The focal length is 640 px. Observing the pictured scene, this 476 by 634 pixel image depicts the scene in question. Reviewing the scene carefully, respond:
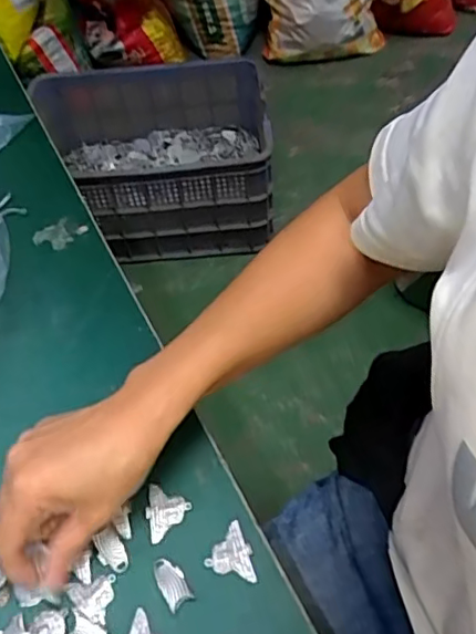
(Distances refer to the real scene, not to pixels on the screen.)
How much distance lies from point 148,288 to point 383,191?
1.201 meters

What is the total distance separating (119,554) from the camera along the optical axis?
402 mm

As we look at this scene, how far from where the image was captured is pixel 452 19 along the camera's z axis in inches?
74.25

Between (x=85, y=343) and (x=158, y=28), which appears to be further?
(x=158, y=28)

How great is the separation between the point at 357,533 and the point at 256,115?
1.221 metres

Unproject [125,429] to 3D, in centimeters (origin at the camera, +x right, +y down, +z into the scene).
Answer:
(-6.4, 6.3, 36.9)

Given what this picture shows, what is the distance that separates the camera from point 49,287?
51.9 centimetres

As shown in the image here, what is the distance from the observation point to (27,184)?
63.7 cm

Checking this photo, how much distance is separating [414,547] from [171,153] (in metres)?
1.196

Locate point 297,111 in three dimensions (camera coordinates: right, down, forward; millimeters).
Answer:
(163, -567, 1726)

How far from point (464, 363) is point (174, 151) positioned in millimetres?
1289

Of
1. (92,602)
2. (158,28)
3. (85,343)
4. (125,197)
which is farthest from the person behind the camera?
(158,28)

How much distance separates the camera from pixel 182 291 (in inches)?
59.81

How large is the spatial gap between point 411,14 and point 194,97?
0.725m

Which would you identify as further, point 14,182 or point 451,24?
point 451,24

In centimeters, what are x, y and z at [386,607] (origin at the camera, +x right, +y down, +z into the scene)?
(10.7, 20.7, 47.6)

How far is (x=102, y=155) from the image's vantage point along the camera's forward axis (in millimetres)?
1526

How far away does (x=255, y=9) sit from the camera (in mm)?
1853

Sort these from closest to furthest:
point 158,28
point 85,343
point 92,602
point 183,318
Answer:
point 92,602
point 85,343
point 183,318
point 158,28

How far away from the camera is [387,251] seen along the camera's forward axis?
36.0 cm

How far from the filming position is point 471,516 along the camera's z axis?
26.8cm

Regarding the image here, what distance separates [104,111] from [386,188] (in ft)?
4.136

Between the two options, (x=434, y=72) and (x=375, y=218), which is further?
(x=434, y=72)
